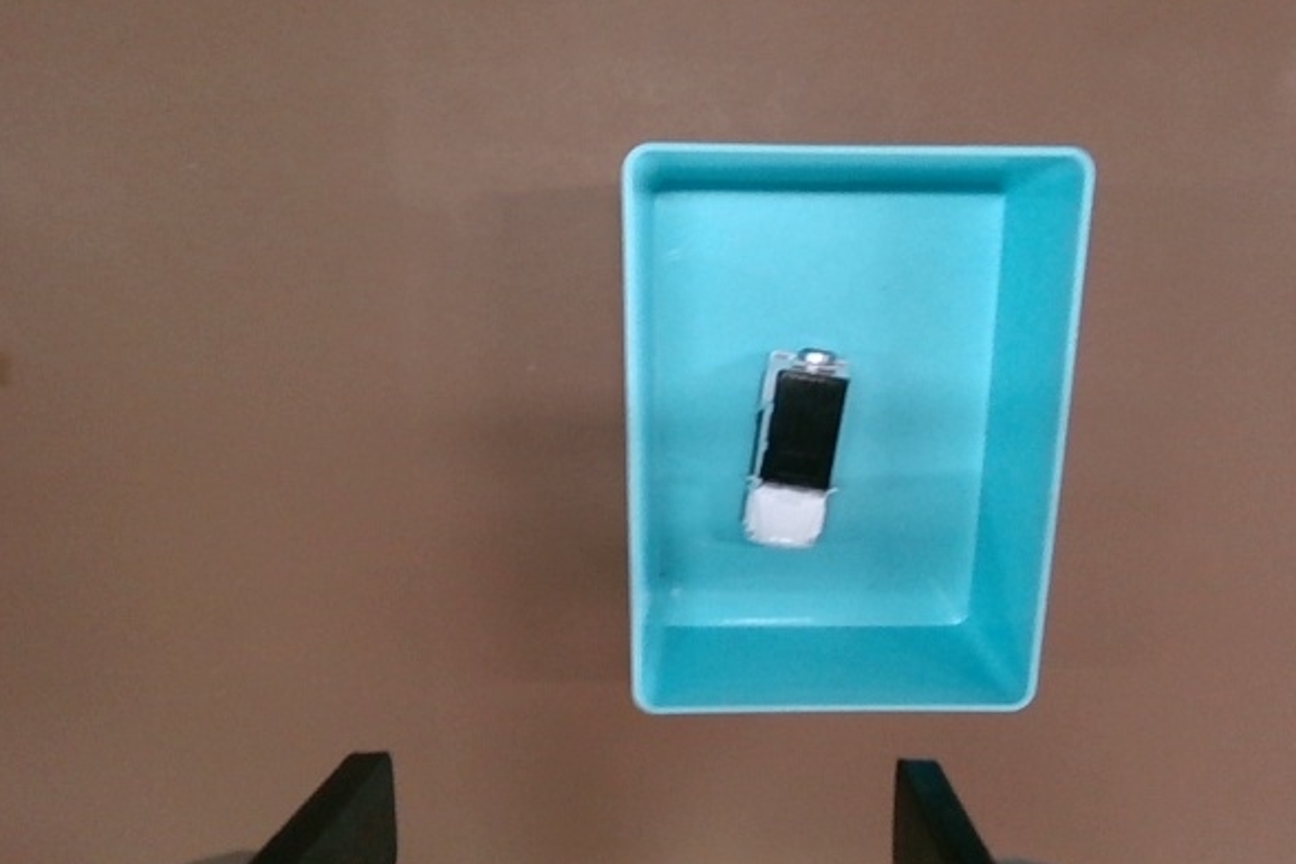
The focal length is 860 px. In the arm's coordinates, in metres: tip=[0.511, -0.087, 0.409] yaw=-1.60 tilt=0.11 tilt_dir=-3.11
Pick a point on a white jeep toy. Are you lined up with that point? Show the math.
White jeep toy: pixel (801, 450)
Going straight down, the gripper lands at: (681, 422)
Gap right in the image ≈ 0.073 m
Gap up in the image ≈ -0.010 m
Image right, in the arm's axes = (cos(yaw), sin(yaw)) = (cos(-1.60), sin(-1.60)) = (-0.029, -1.000)
Image up, in the arm's axes = (-sin(yaw), cos(yaw)) = (1.000, -0.029)
Move = gap right * image right + gap up * image up = 0.073 * (-0.029, -1.000) + (-0.010) * (1.000, -0.029) = (-0.012, -0.073) m
Goal = tip + move = (0.511, -0.087) + (-0.012, -0.073) = (0.499, -0.160) m
Length of the move = sqrt((-0.012)^2 + (-0.073)^2) = 0.074 m
Lined up (within 0.02 m)? 0.074 >= 0.02, so no
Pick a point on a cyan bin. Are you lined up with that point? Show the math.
Cyan bin: pixel (933, 358)
Going straight down, the gripper lands at: (681, 422)
Gap right in the image ≈ 0.165 m
Gap up in the image ≈ 0.041 m
Image right, in the arm's axes = (cos(yaw), sin(yaw)) = (cos(-1.60), sin(-1.60)) = (-0.029, -1.000)
Image up, in the arm's axes = (-sin(yaw), cos(yaw)) = (1.000, -0.029)
Move = gap right * image right + gap up * image up = 0.165 * (-0.029, -1.000) + 0.041 * (1.000, -0.029) = (0.036, -0.166) m
Goal = tip + move = (0.511, -0.087) + (0.036, -0.166) = (0.547, -0.253) m
Length of the move = sqrt(0.036^2 + (-0.166)^2) = 0.170 m
Lined up (within 0.02 m)? 0.170 >= 0.02, so no
